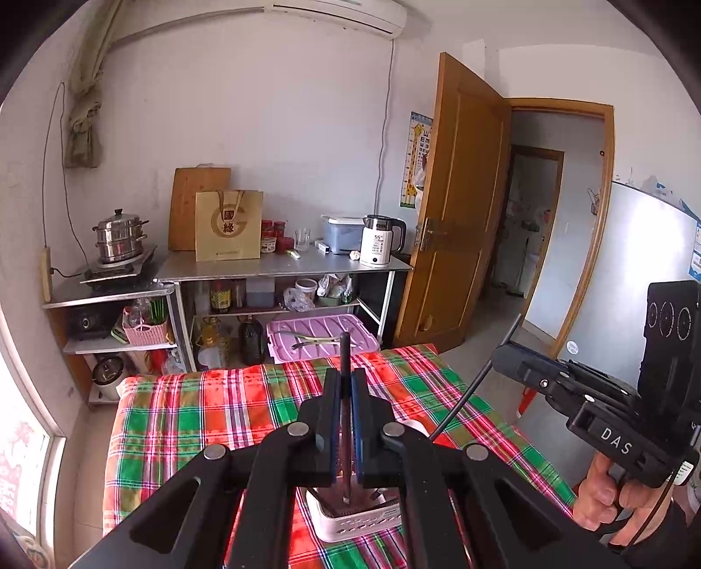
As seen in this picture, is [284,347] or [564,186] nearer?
[284,347]

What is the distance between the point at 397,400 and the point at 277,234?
3.797ft

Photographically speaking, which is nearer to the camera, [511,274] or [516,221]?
[516,221]

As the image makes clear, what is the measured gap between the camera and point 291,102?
1140 millimetres

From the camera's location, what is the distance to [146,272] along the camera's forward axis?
948 millimetres

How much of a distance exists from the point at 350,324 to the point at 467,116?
4.603ft

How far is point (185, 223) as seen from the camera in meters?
1.160

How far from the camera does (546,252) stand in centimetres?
220.9

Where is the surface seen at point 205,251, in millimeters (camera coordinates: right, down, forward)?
(-641, -250, 1078)

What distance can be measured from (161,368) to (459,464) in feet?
5.261

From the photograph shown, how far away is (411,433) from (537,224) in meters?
4.298

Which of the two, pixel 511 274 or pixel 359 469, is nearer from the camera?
pixel 359 469

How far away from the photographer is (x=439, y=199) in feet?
4.169

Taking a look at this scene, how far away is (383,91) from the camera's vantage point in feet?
4.168

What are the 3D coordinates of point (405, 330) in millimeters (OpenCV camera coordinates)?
(356, 148, 1604)

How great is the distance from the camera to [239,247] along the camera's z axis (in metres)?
1.156

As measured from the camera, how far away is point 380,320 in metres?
1.470

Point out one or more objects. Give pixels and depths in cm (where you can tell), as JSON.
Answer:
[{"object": "pink plastic lid", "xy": [339, 325]}, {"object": "white slotted utensil basket", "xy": [350, 521], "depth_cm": 23.2}, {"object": "black chopstick", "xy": [346, 350]}, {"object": "plaid-covered table", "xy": [197, 407], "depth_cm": 43.1}, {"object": "kettle", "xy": [379, 241], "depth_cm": 122.5}, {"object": "open wooden door", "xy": [455, 206], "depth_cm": 135.7}]
